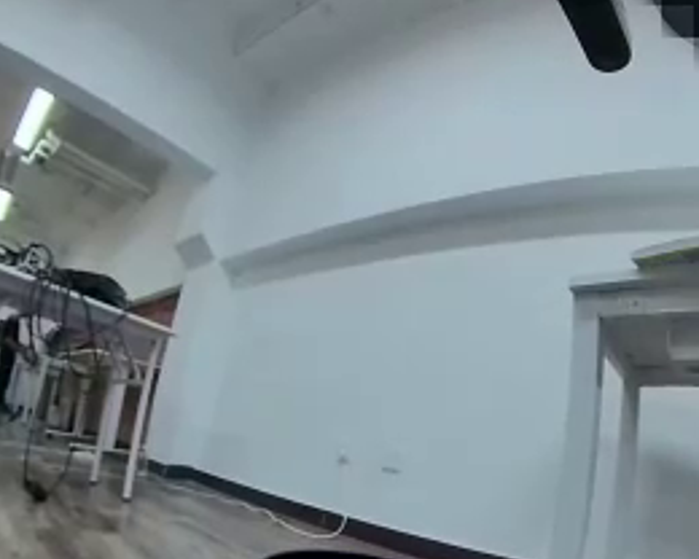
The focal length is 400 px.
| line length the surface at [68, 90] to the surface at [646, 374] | 3.26 m |
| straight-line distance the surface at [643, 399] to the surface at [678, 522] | 0.41 m |
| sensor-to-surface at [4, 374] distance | 4.93 m |
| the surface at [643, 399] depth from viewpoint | 1.09 m |
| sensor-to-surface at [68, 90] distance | 2.35 m |
